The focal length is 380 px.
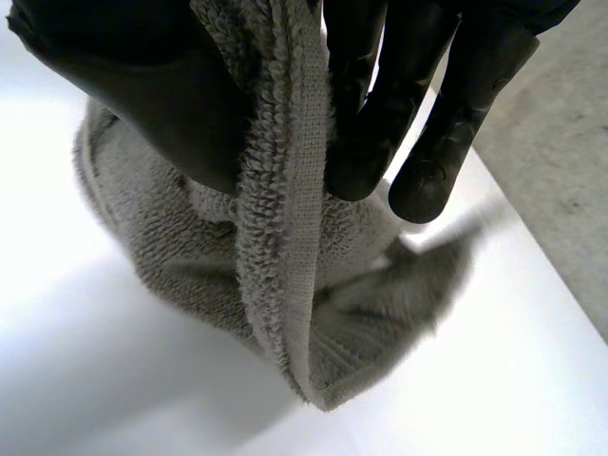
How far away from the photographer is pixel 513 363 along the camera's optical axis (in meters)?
0.44

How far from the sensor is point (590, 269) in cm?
57.8

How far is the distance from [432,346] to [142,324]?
0.29 meters

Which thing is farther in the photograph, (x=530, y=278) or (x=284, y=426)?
(x=530, y=278)

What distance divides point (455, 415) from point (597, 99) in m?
0.51

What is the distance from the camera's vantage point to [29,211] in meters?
0.25

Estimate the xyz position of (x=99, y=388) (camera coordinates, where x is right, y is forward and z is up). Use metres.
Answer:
(-0.122, 0.225, -0.099)

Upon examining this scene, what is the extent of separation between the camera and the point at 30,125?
10.99 inches

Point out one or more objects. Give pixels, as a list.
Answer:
- woven hem (301, 218)

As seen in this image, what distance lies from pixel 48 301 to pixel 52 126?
0.453 ft

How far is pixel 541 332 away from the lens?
504mm

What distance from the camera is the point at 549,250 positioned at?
61.5 cm

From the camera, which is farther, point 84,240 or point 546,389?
point 546,389

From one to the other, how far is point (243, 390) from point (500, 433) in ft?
0.90

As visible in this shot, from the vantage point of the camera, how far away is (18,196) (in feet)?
0.83

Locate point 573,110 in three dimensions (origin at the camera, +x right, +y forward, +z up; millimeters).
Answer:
(421, 573, 177)

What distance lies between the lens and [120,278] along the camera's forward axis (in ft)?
0.86

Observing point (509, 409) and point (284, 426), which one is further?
point (509, 409)
